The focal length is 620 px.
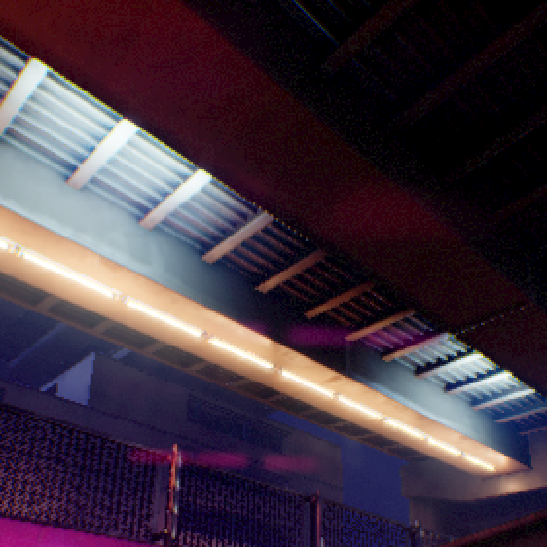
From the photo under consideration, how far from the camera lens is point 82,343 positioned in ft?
155

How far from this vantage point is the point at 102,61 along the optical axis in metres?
9.66

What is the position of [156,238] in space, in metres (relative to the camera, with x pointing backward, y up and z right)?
(-14.59, 0.66, -2.66)

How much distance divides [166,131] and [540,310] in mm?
9356

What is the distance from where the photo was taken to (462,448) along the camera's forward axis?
871 inches

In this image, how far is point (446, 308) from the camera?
48.0 ft

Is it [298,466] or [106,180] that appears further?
[298,466]

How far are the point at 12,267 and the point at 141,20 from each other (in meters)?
6.71

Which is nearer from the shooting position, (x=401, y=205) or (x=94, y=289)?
(x=401, y=205)

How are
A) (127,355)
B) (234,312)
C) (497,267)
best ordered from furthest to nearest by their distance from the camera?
(127,355) > (234,312) > (497,267)

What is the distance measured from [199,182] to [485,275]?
6.29 m

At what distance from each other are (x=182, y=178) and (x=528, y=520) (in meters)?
11.2

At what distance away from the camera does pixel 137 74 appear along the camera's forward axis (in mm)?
9825

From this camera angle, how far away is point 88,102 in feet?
40.0

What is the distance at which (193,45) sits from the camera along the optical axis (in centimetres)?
945

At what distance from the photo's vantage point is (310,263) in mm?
15412

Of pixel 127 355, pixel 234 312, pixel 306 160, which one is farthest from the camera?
pixel 127 355

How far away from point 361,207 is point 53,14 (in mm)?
5768

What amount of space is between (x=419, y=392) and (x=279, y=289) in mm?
6526

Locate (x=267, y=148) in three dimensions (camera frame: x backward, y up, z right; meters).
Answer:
(-10.89, 1.91, -0.10)

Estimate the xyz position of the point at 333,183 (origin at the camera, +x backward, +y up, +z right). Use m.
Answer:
(-11.51, 1.44, 1.05)

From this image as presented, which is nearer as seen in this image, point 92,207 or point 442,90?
point 442,90

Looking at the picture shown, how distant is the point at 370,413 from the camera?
19.4 meters
